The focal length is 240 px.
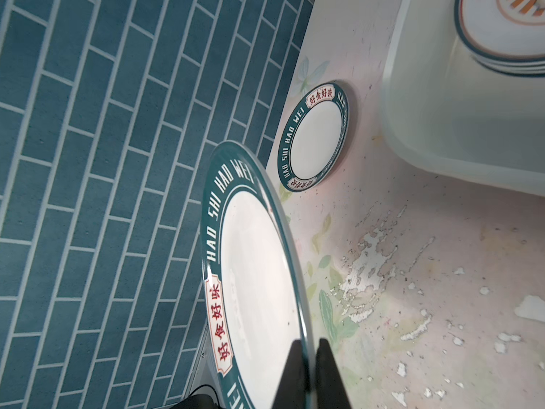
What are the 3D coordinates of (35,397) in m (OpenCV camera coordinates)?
(-0.429, 0.331, 0.506)

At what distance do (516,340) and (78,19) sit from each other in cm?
66.1

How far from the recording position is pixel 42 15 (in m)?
0.418

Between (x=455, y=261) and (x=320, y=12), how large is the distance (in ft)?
1.752

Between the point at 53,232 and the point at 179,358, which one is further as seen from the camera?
the point at 179,358

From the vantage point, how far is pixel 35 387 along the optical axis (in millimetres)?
503

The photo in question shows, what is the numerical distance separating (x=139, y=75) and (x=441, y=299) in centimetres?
56.0

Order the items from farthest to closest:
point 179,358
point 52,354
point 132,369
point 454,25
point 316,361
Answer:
1. point 179,358
2. point 132,369
3. point 52,354
4. point 454,25
5. point 316,361

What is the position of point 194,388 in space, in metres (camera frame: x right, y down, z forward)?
(-0.185, 0.423, 0.618)

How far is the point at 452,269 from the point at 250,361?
0.193m

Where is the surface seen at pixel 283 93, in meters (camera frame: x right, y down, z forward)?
(0.032, -0.255, 0.611)

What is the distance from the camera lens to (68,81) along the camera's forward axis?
441 mm

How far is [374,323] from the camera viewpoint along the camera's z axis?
0.854ft

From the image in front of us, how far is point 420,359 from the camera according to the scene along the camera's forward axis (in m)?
0.213

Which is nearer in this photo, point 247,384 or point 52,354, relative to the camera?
point 247,384

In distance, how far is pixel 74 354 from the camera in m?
0.519

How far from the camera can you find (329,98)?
40.9 centimetres

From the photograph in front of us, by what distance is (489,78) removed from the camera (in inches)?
8.22

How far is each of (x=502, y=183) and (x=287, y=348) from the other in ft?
0.487

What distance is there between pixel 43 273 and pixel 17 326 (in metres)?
0.090

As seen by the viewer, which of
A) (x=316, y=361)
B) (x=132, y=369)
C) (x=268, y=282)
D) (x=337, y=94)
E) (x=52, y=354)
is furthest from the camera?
(x=132, y=369)

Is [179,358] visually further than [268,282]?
Yes

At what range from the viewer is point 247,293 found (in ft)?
0.582
